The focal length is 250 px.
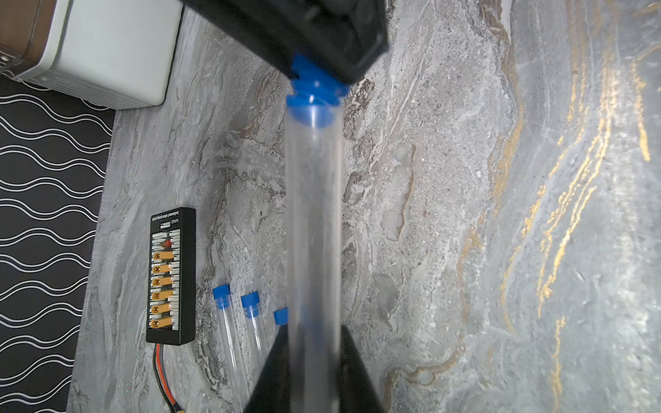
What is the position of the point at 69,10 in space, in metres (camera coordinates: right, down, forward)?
(-0.292, -0.206, 0.263)

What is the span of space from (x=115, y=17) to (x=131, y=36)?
23 millimetres

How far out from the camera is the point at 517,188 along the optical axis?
0.528 feet

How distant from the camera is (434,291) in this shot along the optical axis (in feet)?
0.58

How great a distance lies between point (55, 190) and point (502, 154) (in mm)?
655

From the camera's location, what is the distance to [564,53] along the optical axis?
15.6 centimetres

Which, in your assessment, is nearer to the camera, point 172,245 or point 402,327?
point 402,327

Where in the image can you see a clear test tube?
(313, 218)

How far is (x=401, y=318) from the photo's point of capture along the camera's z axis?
7.28 inches

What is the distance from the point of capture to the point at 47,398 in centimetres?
42.9

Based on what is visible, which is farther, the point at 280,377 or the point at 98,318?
the point at 98,318

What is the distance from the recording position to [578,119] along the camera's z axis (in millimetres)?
151

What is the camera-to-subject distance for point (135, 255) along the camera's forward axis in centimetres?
36.5

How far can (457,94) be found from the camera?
0.18 metres

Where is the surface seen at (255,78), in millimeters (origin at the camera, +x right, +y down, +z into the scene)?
(-86, -137, 280)

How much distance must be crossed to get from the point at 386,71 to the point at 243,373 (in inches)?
11.34

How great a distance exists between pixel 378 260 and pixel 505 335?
84mm

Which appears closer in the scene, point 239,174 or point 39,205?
point 239,174
